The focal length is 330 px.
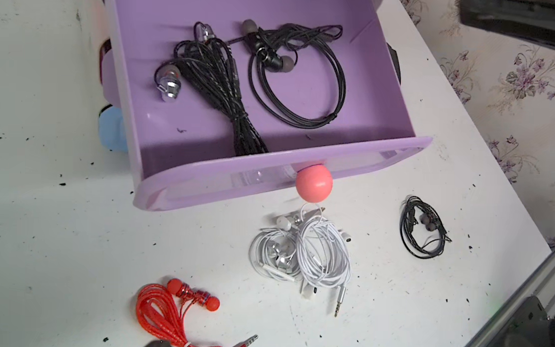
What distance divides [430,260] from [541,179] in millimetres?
407

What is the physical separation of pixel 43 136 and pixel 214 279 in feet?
0.628

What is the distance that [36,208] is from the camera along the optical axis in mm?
312

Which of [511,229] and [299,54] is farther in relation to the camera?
[511,229]

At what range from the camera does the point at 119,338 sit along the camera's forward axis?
29.3cm

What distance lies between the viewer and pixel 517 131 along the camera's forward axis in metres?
0.652

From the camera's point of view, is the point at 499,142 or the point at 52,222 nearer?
the point at 52,222

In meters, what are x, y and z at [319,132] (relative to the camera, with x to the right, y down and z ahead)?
(0.035, -0.031, 0.264)

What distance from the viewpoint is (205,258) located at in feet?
1.120

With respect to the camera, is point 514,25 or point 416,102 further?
point 416,102

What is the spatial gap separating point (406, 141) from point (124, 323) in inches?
10.15

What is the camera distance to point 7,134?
329 mm

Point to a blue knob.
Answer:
(111,131)

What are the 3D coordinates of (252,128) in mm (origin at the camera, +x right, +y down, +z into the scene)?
(-14, -28, 229)

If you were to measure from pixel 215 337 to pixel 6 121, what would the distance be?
25.0 centimetres

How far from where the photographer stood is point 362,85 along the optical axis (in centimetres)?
28.7

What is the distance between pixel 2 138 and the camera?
12.83 inches

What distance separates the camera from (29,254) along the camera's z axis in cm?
29.8
